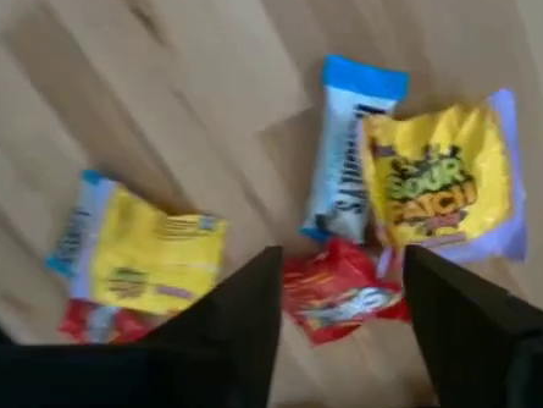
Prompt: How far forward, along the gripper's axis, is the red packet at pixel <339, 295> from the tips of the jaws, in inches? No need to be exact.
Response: Roughly 3 inches ahead of the tips.

